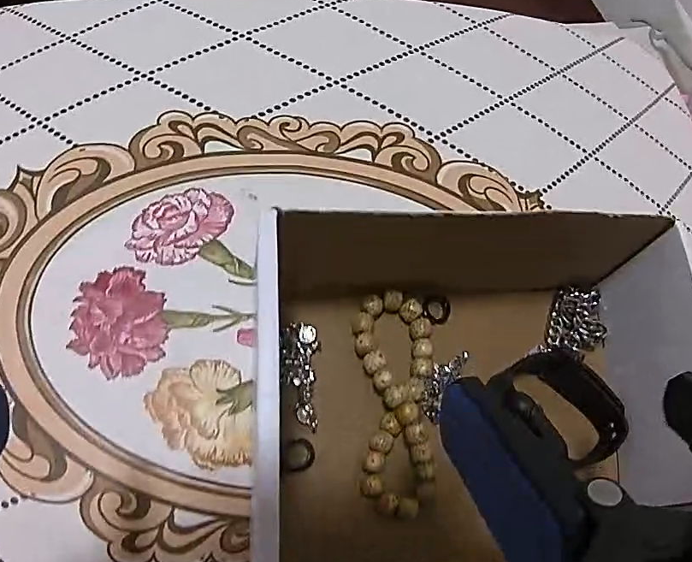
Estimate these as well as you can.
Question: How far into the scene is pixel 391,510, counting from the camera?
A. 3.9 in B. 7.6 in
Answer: B

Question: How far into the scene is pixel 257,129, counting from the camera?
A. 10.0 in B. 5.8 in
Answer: A

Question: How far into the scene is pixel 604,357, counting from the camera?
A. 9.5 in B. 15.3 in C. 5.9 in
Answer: A

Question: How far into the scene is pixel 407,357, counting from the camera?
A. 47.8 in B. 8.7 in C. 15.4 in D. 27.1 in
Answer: B

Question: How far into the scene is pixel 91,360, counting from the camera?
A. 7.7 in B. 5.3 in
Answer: A

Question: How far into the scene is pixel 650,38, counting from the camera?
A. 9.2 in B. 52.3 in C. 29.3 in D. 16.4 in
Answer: C

